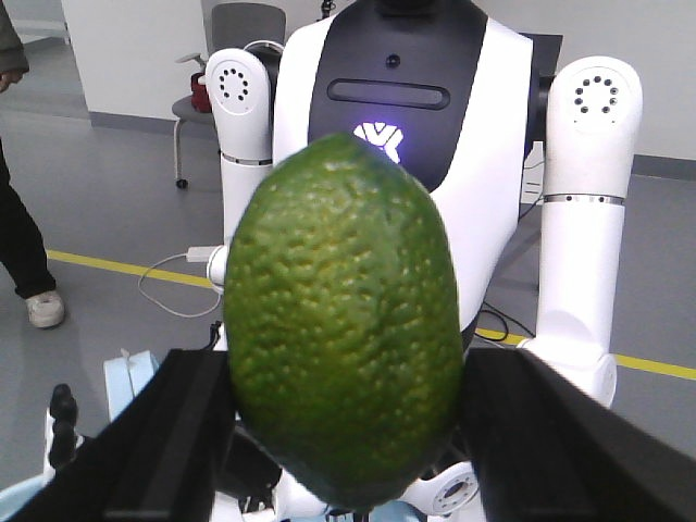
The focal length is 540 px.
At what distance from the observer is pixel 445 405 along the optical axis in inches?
4.40

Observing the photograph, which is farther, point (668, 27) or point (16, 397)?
point (668, 27)

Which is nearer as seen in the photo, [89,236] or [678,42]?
[89,236]

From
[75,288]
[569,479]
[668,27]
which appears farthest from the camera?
[668,27]

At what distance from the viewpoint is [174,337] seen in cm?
200.8

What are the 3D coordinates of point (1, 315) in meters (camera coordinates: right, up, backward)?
(-1.368, -0.293, -2.140)

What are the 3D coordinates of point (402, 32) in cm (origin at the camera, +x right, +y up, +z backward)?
(6.3, 23.4, -59.8)

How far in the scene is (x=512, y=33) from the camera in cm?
60.4

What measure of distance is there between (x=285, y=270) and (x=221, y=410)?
1.21 inches

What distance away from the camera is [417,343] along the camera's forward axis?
4.15 inches

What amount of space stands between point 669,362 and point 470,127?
177.5 cm

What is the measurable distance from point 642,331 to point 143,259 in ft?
6.98

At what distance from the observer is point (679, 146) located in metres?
3.16

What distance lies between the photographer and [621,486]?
72 mm

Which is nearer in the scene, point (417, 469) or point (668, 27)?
point (417, 469)

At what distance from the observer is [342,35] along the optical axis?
2.043 feet

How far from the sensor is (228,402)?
11.2cm

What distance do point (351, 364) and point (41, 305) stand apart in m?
2.30

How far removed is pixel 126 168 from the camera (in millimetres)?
3389

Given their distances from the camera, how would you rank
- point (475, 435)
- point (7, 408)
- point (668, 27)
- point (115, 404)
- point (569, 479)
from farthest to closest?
point (668, 27)
point (7, 408)
point (115, 404)
point (475, 435)
point (569, 479)

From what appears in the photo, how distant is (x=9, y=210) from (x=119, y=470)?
85.85 inches

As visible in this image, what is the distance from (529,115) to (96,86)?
3.98 meters

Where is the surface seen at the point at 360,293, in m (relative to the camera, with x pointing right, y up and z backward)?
(0.003, -0.010, -0.101)
